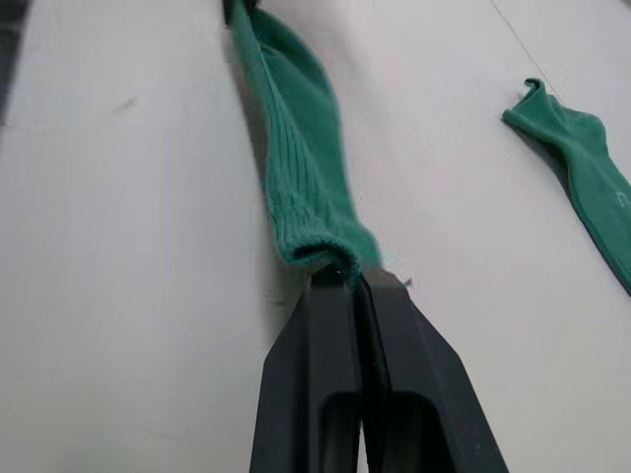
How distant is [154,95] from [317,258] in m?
0.15

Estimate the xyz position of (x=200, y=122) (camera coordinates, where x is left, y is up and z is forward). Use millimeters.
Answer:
(58, 56, 193)

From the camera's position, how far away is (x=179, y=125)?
188 millimetres

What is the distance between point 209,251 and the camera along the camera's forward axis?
0.16 meters

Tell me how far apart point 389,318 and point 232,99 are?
178mm

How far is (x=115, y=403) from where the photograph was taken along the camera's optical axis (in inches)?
4.74

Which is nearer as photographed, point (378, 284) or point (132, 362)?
point (378, 284)

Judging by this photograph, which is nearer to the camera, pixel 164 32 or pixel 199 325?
pixel 199 325

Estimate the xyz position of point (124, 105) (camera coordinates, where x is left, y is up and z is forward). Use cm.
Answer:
(9.1, 6.1, 18.3)

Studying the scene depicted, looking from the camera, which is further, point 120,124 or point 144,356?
point 120,124

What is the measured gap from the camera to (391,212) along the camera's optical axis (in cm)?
20.5

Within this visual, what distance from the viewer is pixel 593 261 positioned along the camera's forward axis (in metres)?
0.25

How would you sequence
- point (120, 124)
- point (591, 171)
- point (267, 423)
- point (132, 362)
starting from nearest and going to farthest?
point (267, 423)
point (132, 362)
point (120, 124)
point (591, 171)

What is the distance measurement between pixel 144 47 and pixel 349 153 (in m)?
0.13

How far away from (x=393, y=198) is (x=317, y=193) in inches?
3.41

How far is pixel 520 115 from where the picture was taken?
29.3cm

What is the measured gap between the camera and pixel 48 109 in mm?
169

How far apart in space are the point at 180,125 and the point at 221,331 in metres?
0.10

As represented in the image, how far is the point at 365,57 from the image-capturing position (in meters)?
0.28

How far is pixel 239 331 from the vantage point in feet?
0.48

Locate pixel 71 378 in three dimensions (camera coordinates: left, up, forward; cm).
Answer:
(7.7, -4.6, 12.0)

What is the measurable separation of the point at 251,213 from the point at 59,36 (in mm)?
136

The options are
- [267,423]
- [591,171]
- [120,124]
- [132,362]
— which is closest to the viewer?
[267,423]
